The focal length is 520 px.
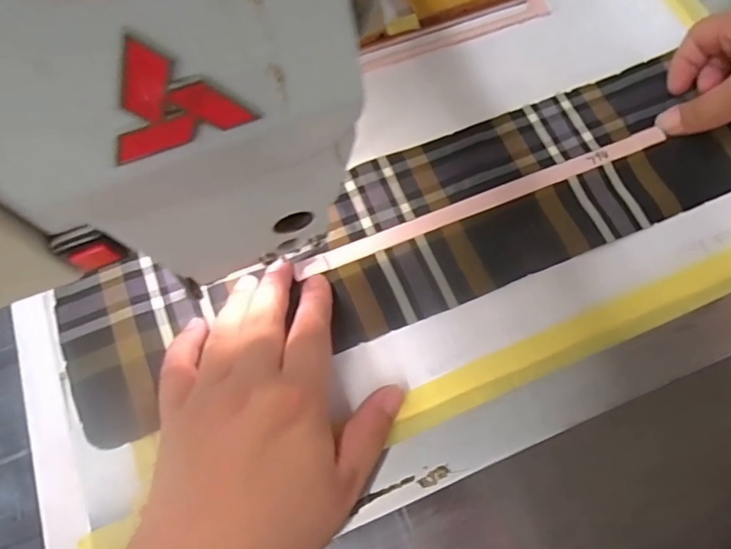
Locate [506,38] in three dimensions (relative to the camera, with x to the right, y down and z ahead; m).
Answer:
(0.107, -0.178, 0.386)

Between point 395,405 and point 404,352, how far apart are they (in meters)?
0.034

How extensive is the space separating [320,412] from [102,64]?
0.198 metres

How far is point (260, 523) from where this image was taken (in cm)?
25.6

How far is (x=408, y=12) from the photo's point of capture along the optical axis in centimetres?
39.5

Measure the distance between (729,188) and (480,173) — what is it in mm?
170

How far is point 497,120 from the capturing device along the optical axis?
36.2cm

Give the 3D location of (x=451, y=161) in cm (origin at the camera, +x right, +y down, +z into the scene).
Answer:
(6.0, -7.8, 35.4)

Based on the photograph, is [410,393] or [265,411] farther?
[410,393]

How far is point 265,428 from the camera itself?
0.851 feet

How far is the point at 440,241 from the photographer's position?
0.333 meters

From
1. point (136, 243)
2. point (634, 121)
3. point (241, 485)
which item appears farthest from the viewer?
point (634, 121)

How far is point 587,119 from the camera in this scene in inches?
14.04

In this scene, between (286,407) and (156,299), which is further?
(156,299)

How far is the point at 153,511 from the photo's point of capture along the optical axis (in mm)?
258

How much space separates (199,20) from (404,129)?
0.841 ft

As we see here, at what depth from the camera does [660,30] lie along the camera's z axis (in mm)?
382

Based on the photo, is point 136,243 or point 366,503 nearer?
point 136,243

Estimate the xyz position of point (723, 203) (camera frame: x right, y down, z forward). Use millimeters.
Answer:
(239, -47, 334)

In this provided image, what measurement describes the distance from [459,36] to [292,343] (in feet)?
0.870

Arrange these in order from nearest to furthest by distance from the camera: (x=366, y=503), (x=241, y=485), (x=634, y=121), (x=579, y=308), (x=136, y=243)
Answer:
(x=136, y=243) < (x=241, y=485) < (x=366, y=503) < (x=579, y=308) < (x=634, y=121)

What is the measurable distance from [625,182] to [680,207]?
1.53 inches

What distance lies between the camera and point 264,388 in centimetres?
26.7
